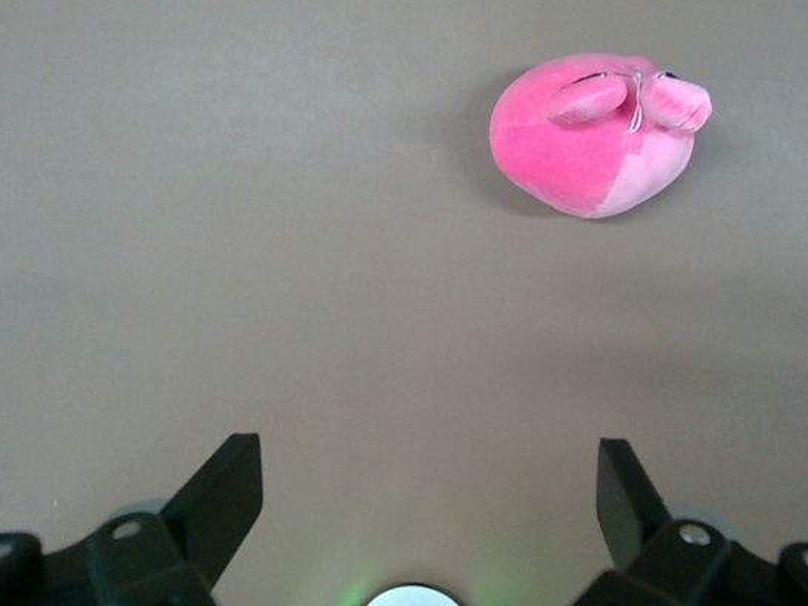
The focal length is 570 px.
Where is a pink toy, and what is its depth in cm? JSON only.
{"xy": [594, 130], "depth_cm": 46.0}
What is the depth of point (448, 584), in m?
0.68
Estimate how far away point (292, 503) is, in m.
0.68
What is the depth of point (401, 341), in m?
0.64
